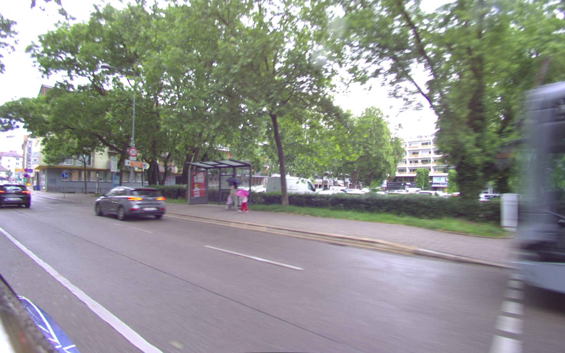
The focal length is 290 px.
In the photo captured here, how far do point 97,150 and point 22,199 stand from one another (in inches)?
1208

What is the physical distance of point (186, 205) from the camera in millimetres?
19983

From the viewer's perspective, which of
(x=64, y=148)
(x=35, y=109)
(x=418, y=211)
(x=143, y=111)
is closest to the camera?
(x=418, y=211)

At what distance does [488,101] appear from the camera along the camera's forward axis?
459 inches

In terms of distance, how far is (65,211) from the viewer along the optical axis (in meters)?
16.0

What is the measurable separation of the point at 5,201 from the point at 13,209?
1.91 ft

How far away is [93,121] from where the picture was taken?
28318 millimetres

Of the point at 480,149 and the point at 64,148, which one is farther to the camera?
the point at 64,148

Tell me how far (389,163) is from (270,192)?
49.5 meters

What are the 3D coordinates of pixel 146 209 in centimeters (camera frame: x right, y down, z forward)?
(-524, 134, 1169)

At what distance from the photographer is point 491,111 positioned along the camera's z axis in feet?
38.2

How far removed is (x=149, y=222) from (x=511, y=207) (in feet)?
44.7

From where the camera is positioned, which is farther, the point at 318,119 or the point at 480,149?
the point at 318,119

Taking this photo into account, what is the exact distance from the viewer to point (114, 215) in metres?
12.9

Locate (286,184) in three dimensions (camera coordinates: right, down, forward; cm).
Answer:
(46, 51, 1698)

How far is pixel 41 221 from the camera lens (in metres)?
11.5

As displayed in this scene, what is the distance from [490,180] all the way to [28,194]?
23.1 meters

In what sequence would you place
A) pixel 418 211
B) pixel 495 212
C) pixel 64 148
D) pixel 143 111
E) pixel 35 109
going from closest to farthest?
pixel 495 212 < pixel 418 211 < pixel 143 111 < pixel 35 109 < pixel 64 148

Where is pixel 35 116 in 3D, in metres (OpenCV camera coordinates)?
(-24.85, -5.90, 30.07)

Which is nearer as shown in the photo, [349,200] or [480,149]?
[480,149]

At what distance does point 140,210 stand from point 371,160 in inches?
2316

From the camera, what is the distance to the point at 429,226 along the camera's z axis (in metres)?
10.1

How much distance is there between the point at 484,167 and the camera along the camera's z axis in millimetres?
11918
